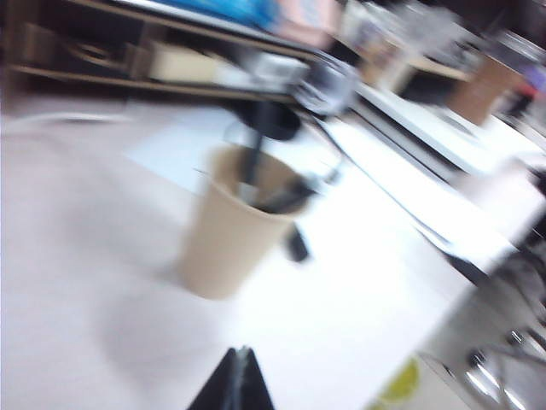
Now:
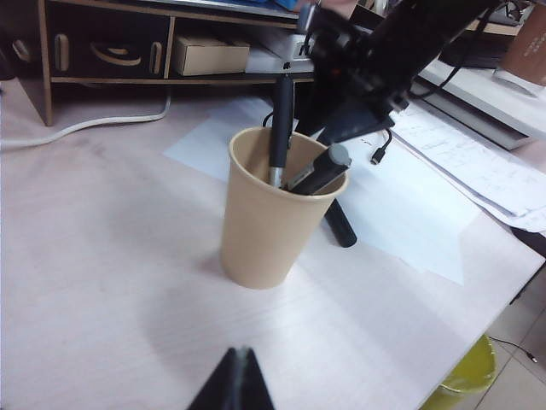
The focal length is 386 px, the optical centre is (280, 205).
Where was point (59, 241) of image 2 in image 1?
[15, 238]
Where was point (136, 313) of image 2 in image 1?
[93, 316]
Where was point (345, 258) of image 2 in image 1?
[299, 273]
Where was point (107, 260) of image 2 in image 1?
[64, 261]
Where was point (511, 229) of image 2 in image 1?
[446, 256]
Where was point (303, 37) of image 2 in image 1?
[274, 57]
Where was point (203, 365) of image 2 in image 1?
[158, 371]
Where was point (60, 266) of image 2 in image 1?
[15, 264]
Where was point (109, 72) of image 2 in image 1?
[79, 69]
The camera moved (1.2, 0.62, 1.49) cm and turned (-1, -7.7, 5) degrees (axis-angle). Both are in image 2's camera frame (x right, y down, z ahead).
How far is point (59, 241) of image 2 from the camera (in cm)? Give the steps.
Same point in image 1: (15, 238)
Lens distortion: small
With the camera's turn undone = (15, 238) rotated by (1, 7.7, -5) degrees = (89, 248)
Shift in x = 89 - 59 = 30 px
Pixels from centre = 89 - 280 = -191 px
Depth = (focal length * move right - pixels from centre * move ahead) / shift = (386 * 1.2 - (-191) * 1.49) / 30 = (463.2 - (-284.59)) / 30 = 747.79 / 30 = 24.9 cm
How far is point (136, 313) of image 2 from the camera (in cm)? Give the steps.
Same point in image 1: (93, 316)
Lens distortion: small
With the camera's turn undone = (93, 316) rotated by (1, 7.7, -5) degrees = (163, 316)
Shift in x = 163 - 136 = 27 px
Pixels from centre = 163 - 280 = -117 px
Depth = (focal length * move right - pixels from centre * move ahead) / shift = (386 * 1.2 - (-117) * 1.49) / 27 = (463.2 - (-174.33)) / 27 = 637.53 / 27 = 23.6 cm
